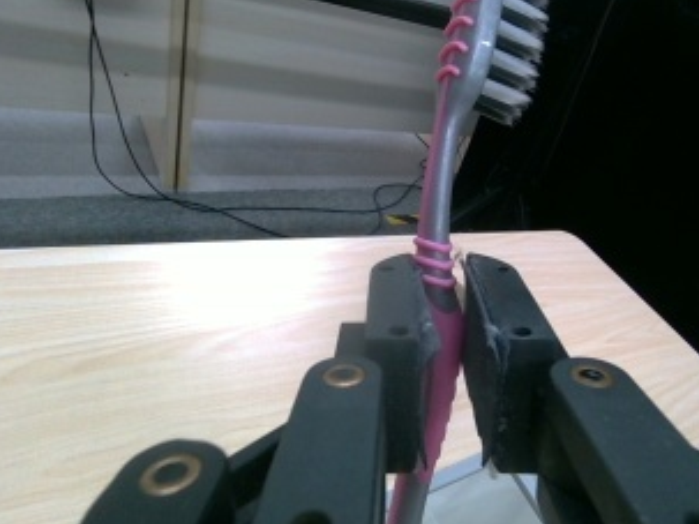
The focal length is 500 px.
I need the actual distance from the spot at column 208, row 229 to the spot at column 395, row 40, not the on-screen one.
79 centimetres.
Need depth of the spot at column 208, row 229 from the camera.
147 centimetres.
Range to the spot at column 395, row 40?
149 centimetres.
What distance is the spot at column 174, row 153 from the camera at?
146 centimetres.
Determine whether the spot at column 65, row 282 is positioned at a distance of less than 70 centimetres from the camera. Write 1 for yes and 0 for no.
1
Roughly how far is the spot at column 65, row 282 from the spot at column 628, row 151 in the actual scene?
129 centimetres.
